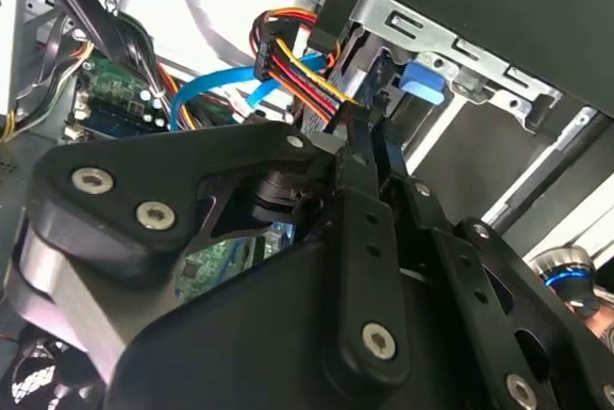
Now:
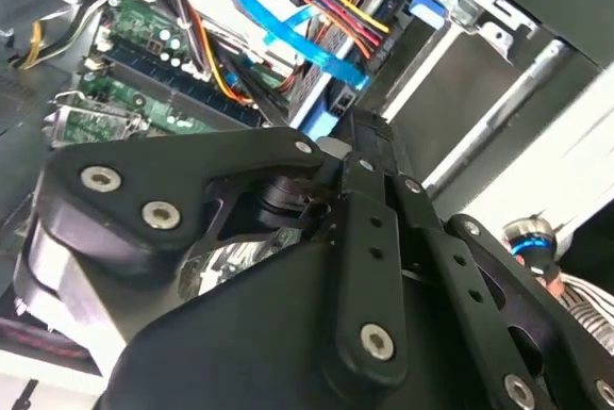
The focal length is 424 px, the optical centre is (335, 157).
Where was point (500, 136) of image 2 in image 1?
[526, 215]
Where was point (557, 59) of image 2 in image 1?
[588, 128]
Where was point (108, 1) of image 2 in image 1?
[81, 66]
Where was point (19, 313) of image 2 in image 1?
[16, 404]
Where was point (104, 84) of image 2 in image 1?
hidden
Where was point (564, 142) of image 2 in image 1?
hidden
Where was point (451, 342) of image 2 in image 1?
on the gripper
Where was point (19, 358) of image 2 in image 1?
out of view
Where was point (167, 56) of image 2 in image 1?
[150, 117]
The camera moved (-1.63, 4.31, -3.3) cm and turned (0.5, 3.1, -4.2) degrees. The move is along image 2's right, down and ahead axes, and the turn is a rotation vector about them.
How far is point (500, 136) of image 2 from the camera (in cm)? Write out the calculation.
Same point in image 1: (526, 215)
Lens distortion: small
Without the rotation = (526, 215) rotated by (-0.5, -3.1, 4.2) degrees = (495, 230)
Shift in y = 230 - 136 = 94 px
Pixels from centre = 230 - 157 = 73 px
Depth = (focal length * move down - pixels from centre * move ahead) / shift = (424 * 4.31 - 73 * (-3.3)) / 94 = (1827.44 - (-240.9)) / 94 = 2068.34 / 94 = 22.0 cm
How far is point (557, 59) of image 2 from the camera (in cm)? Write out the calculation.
Same point in image 1: (588, 128)
Lens distortion: small
Without the rotation = (588, 128) rotated by (-0.5, -3.1, 4.2) degrees = (559, 150)
Shift in y = 150 - 59 = 91 px
Pixels from centre = 150 - 157 = -7 px
Depth = (focal length * move down - pixels from centre * move ahead) / shift = (424 * 4.31 - (-7) * (-3.3)) / 91 = (1827.44 - 23.1) / 91 = 1804.34 / 91 = 19.8 cm
